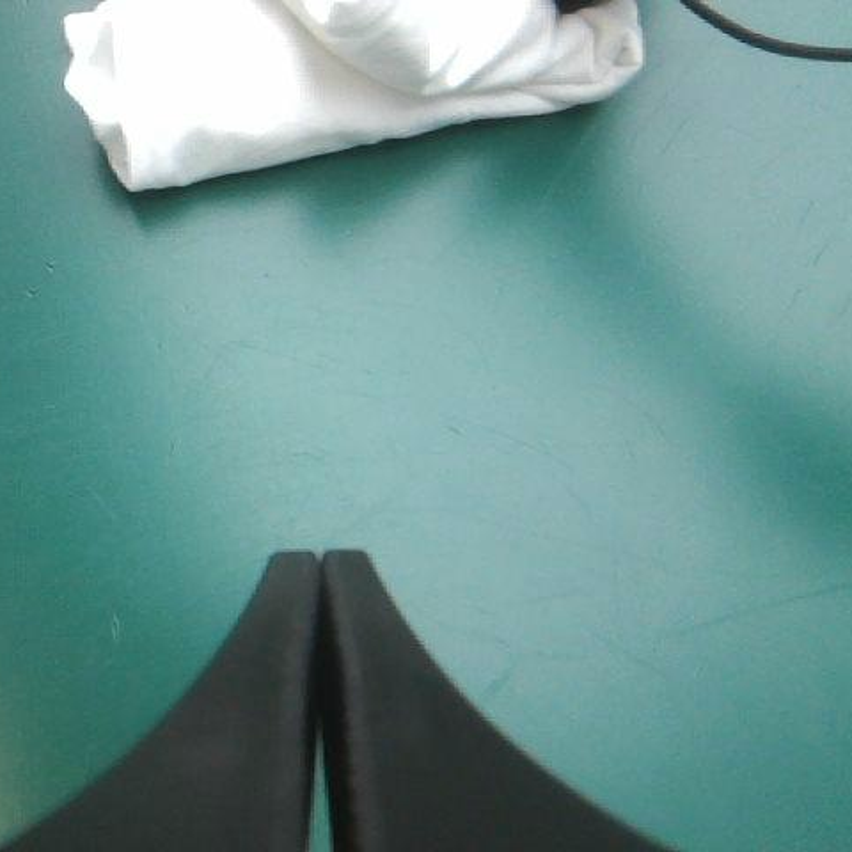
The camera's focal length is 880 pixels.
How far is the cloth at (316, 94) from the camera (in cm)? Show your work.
Physical span ~ 23.2 cm
Opposite edges: (71, 94), (609, 94)
Apparent span = 609 - 71 = 538 px
Distance from the camera = focal length * physical span / apparent span = 880 * 23.2 / 538 = 37.9 cm
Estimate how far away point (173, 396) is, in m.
0.348
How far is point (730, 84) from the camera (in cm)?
40.4
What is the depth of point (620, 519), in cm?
34.5
